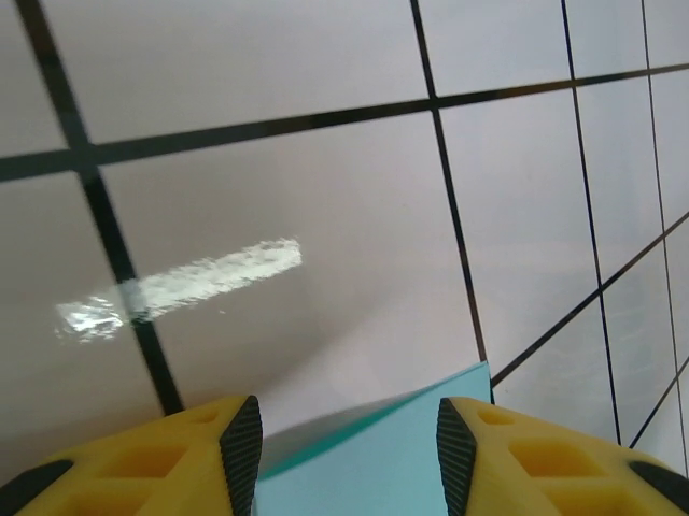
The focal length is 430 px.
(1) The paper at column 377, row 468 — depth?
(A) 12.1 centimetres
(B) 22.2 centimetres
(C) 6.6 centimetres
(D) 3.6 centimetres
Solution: A
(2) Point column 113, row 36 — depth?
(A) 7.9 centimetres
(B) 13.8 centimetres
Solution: A
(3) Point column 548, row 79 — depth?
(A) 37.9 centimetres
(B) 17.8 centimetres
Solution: B
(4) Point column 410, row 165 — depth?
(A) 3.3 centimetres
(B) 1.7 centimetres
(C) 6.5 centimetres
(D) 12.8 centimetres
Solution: D
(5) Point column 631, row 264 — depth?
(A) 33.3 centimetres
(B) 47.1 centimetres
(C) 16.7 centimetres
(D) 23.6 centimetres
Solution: D
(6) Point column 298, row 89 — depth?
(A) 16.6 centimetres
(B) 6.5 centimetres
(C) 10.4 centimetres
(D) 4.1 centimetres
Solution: C
